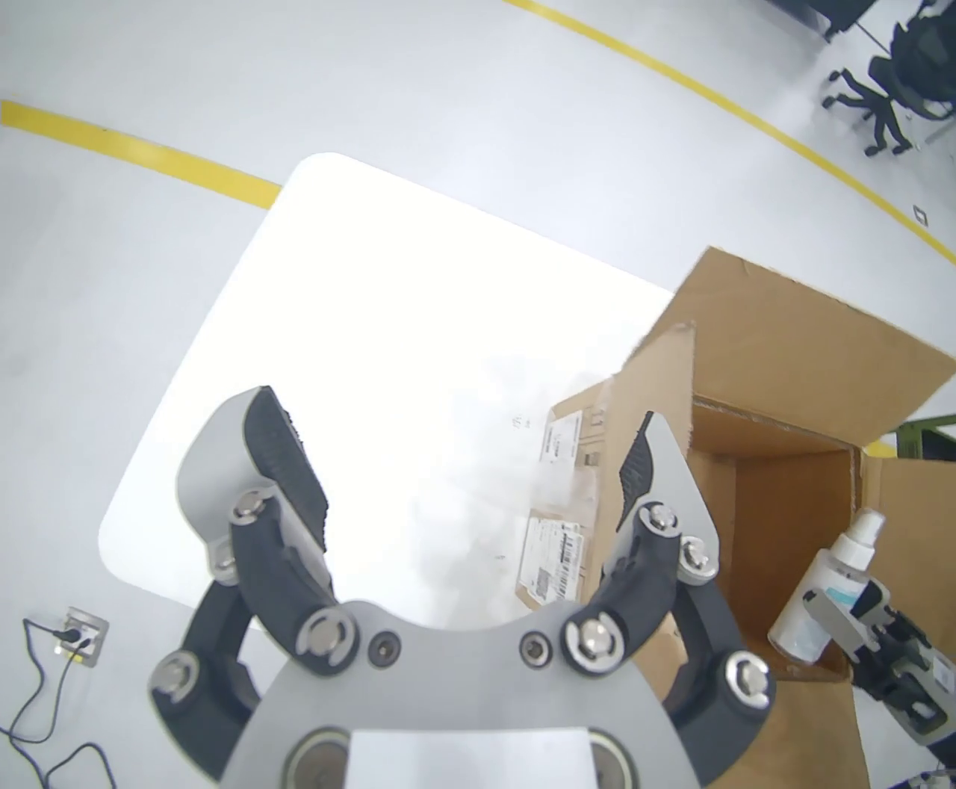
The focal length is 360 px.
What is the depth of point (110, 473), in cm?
87.1
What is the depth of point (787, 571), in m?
0.389
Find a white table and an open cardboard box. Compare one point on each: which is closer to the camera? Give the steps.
White table: at (358, 359), depth: about 44.5 cm
Open cardboard box: at (777, 351), depth: about 28.8 cm
Comparison: 28.8 < 44.5
Closer: open cardboard box
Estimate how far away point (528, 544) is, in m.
0.420
